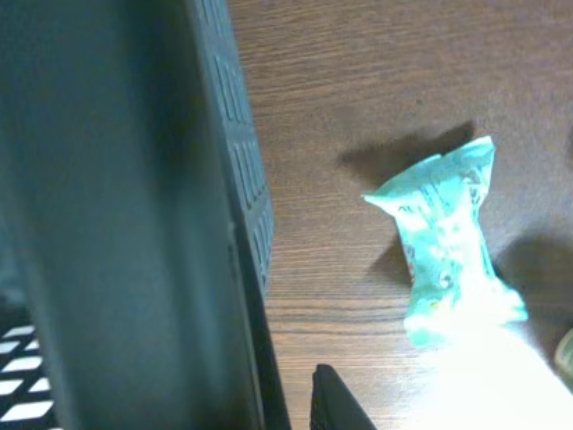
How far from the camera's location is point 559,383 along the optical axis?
330 millimetres

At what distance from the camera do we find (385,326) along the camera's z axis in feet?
1.103

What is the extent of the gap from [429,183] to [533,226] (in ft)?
0.293

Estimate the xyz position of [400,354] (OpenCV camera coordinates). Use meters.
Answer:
(0.084, 0.104, 0.339)

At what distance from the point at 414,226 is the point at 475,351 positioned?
114mm

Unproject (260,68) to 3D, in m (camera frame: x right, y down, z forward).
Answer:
(-0.018, -0.100, 0.309)

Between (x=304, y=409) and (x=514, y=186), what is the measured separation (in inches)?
8.92

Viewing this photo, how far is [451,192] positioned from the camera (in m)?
0.273

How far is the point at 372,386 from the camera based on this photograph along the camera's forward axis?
0.347m

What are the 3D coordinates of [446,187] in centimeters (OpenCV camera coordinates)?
(9.5, -1.6, 27.5)

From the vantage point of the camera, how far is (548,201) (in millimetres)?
306

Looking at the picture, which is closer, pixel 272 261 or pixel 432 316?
pixel 432 316

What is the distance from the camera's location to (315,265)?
13.09 inches

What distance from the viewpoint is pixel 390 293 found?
13.01 inches

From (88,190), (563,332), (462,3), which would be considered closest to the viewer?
(88,190)

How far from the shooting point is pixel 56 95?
0.161 ft

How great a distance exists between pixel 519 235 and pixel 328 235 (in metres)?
0.128

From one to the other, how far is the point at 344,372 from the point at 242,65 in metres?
0.239

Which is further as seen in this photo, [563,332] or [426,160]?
[563,332]

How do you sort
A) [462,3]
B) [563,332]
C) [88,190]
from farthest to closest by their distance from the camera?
[563,332] → [462,3] → [88,190]

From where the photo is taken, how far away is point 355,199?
319 mm

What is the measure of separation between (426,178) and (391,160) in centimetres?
3.6
